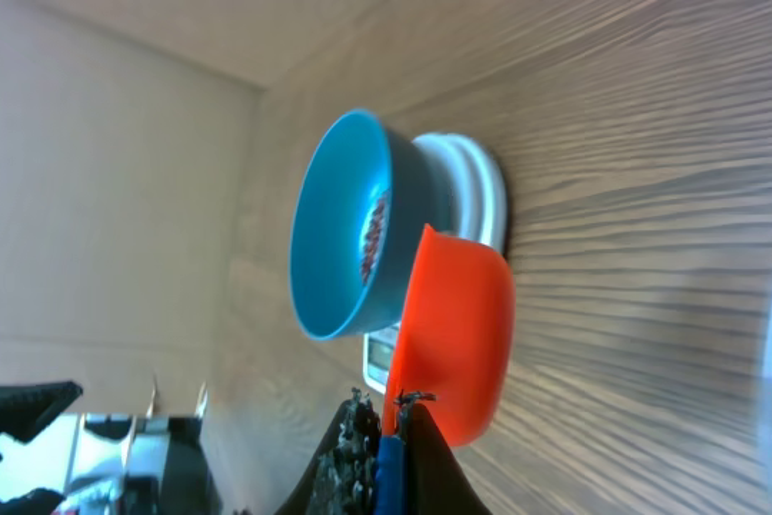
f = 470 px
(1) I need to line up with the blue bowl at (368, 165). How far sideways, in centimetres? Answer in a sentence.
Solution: For the fingers to line up with the blue bowl at (368, 165), the hand should shift 3 cm left.
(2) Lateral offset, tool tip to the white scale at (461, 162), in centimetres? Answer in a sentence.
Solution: Measured left/right from the fingertips, the white scale at (461, 162) sits 4 cm right.
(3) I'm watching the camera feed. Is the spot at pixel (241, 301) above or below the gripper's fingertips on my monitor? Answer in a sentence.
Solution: In the image, the spot at pixel (241, 301) is above the gripper's fingertips.
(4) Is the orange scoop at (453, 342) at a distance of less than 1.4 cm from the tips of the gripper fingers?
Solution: No
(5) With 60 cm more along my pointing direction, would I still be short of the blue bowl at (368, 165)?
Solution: No
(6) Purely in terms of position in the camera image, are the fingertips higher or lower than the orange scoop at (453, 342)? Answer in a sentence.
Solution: In the camera image, the fingertips appear lower than the orange scoop at (453, 342).
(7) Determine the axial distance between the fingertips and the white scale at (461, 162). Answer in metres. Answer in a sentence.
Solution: Counting only the direction the gripper points, the white scale at (461, 162) is ahead of the jaw tips by 0.25 m.
